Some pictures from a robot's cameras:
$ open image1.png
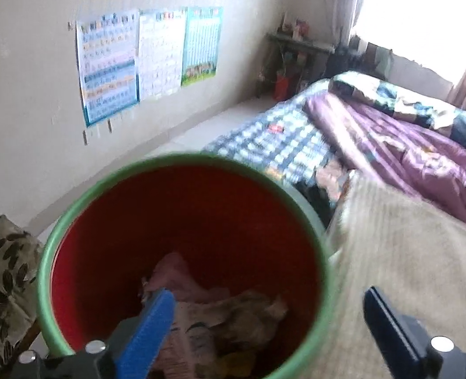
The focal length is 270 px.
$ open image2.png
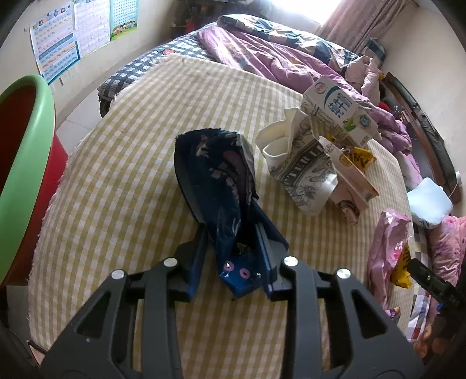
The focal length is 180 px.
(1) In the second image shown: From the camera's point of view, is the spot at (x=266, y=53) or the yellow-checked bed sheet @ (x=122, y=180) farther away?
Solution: spot at (x=266, y=53)
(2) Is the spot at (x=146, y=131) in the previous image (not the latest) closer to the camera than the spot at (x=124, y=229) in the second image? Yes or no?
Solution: No.
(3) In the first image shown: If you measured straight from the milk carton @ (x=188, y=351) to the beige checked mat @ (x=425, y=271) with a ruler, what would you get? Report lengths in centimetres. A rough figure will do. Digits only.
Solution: 30
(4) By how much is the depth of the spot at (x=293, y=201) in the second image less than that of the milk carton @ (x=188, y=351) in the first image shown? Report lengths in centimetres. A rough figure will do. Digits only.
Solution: 7
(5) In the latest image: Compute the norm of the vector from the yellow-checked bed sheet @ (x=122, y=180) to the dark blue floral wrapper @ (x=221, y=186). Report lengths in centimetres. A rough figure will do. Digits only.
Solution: 8
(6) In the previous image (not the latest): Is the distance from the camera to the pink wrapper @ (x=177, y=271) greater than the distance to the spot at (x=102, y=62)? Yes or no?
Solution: No.
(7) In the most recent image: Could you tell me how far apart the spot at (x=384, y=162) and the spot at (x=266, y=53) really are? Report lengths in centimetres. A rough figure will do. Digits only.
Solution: 107
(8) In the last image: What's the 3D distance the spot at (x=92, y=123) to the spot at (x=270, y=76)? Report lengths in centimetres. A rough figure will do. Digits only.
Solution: 128
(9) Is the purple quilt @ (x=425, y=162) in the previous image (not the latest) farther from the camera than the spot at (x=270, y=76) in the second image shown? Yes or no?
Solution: Yes.
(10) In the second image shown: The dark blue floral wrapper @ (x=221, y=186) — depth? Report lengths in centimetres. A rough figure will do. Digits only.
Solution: 11
